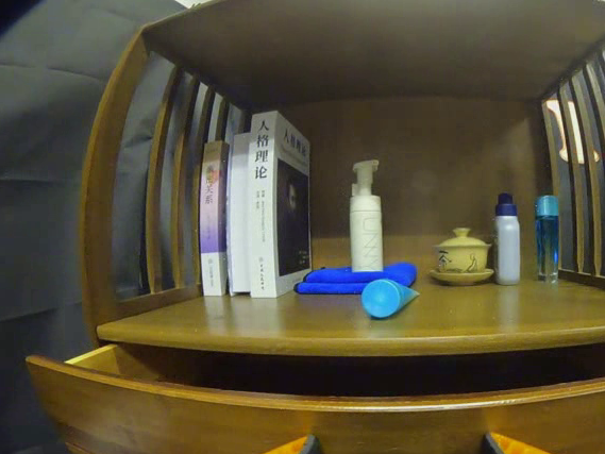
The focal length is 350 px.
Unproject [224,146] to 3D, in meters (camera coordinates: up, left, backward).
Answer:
(0.132, 0.114, -0.474)

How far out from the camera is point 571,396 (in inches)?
3.81

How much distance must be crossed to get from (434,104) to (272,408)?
1.924 ft

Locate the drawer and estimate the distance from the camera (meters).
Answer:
[398,419], 0.117 meters

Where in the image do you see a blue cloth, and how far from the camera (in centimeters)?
(355, 278), 41.3 centimeters

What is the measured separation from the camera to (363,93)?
563 millimetres

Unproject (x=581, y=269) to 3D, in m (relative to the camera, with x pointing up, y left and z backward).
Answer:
(-0.050, -0.379, -0.366)

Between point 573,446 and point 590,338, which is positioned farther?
point 590,338

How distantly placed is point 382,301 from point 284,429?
0.502 ft

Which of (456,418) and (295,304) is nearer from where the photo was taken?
(456,418)

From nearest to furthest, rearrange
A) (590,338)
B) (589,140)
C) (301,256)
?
(590,338), (589,140), (301,256)

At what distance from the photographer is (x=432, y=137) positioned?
0.547 metres

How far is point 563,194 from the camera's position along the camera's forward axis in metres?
0.430

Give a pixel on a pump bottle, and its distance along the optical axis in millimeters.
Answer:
[365,217], 457 millimeters

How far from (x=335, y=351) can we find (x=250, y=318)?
11.2 centimetres

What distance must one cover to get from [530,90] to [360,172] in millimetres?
335

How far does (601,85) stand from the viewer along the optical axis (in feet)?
0.933

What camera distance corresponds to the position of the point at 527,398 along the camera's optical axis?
0.104 m

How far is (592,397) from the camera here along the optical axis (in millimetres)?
93

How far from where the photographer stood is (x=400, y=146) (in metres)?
0.561
